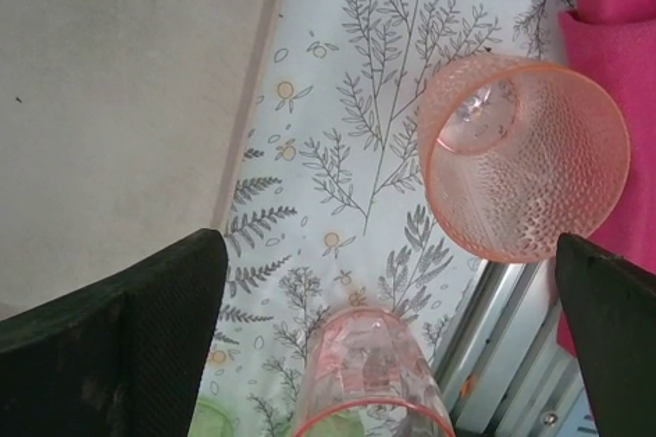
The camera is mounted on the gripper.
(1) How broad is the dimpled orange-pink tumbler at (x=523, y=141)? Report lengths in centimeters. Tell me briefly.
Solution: My estimate is 7.7 centimeters.
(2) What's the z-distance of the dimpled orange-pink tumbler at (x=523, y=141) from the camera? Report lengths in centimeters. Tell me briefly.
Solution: I'd say 26.7 centimeters.
